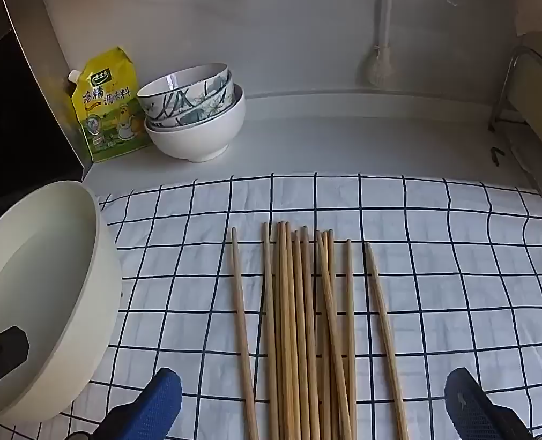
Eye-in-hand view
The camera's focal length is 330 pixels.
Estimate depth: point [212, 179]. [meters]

approximately 0.384 meters

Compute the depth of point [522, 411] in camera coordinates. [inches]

approximately 7.0 inches

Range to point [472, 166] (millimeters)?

approximately 384 millimeters

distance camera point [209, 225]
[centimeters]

approximately 35.9 centimeters

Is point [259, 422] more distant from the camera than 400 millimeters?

no

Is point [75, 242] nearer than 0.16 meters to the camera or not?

no

